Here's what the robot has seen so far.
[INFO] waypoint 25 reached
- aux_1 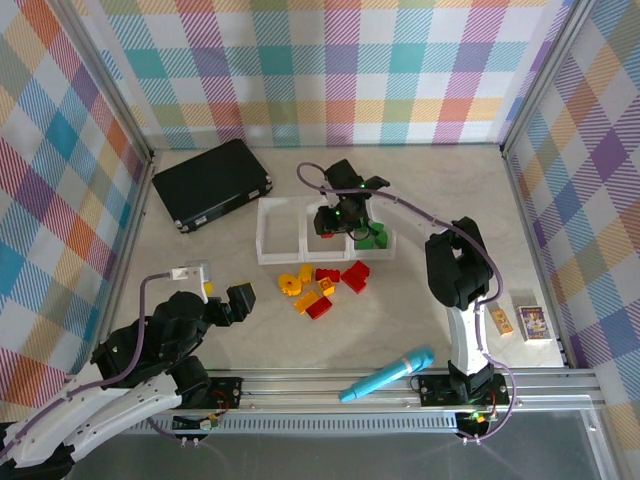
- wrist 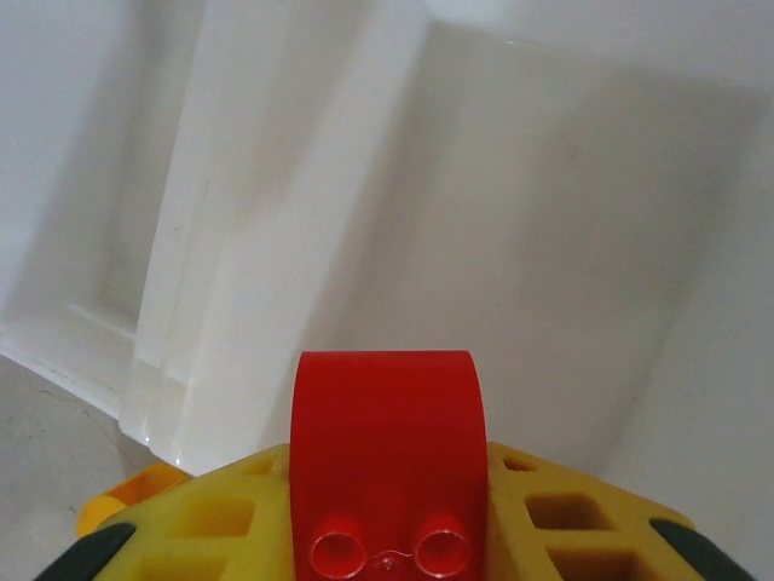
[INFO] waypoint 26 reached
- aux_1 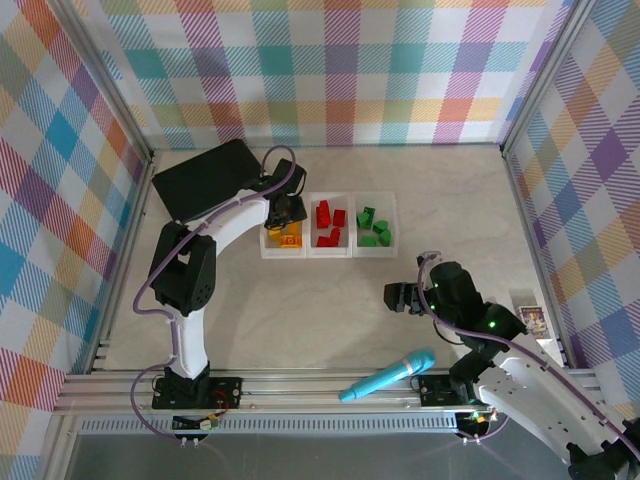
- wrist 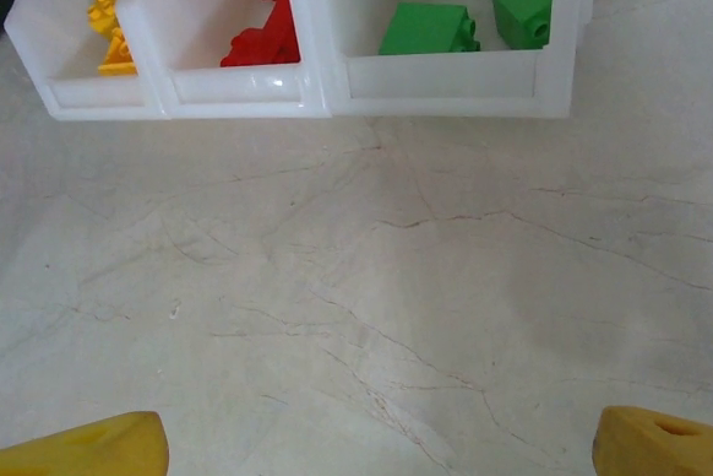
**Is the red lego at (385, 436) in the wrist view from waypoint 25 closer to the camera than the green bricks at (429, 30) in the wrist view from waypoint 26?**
Yes.

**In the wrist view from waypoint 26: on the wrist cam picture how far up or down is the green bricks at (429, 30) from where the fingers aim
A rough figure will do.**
Up: 7 cm.

